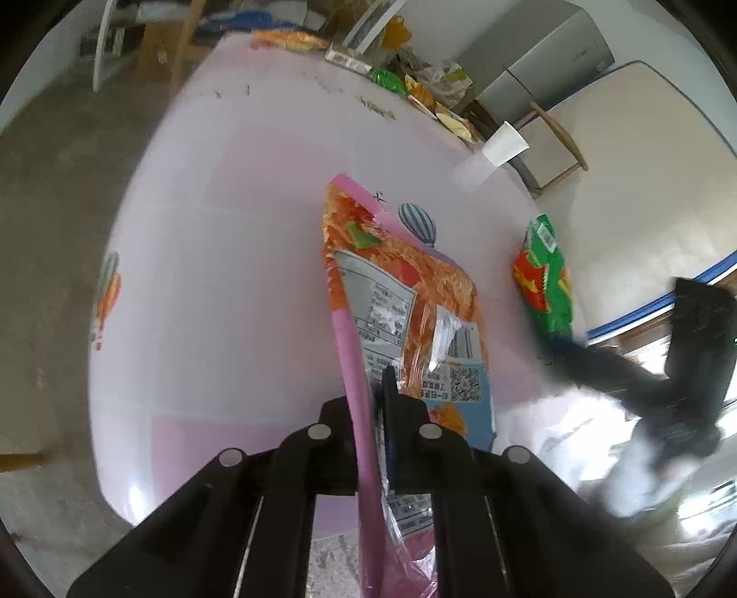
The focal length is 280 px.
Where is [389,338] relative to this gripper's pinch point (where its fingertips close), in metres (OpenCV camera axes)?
(0.011, -0.020, 0.008)

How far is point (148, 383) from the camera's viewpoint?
0.083m

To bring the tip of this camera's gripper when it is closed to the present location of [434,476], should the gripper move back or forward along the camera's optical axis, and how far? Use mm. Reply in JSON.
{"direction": "back", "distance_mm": 65}

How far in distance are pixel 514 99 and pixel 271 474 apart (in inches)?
88.13

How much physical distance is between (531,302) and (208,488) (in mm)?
294

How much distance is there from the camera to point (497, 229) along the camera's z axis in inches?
12.30

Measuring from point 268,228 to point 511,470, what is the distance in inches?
5.92

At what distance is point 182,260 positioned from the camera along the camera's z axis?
10.9 centimetres

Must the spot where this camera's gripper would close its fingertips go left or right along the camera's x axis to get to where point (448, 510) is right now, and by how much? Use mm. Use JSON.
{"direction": "right", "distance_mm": 18}

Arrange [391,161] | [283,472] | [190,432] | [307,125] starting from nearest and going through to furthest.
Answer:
[283,472], [190,432], [307,125], [391,161]

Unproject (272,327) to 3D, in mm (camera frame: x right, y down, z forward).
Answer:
(-44, 8, 122)

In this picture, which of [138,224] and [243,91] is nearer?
[138,224]

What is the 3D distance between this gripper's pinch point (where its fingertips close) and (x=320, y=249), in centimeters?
7.7

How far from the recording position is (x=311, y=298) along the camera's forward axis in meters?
0.139

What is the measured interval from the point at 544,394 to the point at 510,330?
7.8 cm

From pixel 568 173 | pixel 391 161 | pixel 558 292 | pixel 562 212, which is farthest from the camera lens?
pixel 562 212

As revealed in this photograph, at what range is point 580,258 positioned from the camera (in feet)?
3.844

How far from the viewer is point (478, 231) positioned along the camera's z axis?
0.910 feet

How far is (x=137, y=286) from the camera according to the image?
0.094m

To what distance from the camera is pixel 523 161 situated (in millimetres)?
1476

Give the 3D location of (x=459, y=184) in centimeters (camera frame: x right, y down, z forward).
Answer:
(10.9, -15.1, 30.7)

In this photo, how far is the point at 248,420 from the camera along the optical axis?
0.329ft

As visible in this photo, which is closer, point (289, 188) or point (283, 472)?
point (283, 472)

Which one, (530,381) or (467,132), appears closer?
(530,381)

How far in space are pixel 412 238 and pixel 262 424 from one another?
146mm

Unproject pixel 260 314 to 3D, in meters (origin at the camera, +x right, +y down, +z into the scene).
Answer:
(-0.049, 0.002, 0.122)
